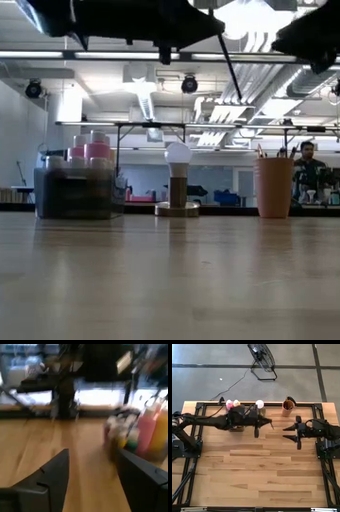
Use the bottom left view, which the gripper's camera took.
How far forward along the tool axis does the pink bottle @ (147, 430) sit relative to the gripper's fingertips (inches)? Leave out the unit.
11.9
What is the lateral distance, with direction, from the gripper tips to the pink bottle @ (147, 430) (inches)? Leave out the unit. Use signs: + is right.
6.9
